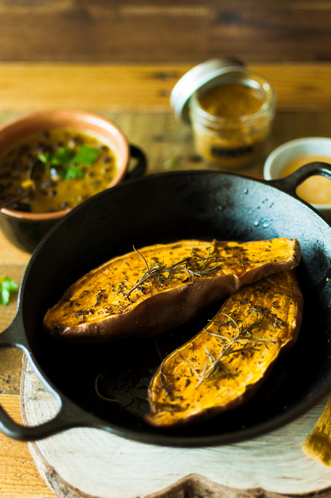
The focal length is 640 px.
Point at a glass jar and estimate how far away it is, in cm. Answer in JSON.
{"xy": [234, 130], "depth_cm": 54.8}
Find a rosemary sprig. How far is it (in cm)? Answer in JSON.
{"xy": [174, 270], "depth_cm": 41.7}
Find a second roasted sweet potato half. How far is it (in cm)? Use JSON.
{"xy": [161, 288], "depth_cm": 40.9}
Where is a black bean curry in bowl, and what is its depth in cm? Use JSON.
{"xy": [56, 170], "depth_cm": 53.5}
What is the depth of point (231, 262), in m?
0.421
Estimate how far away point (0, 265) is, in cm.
52.6
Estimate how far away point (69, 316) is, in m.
0.403
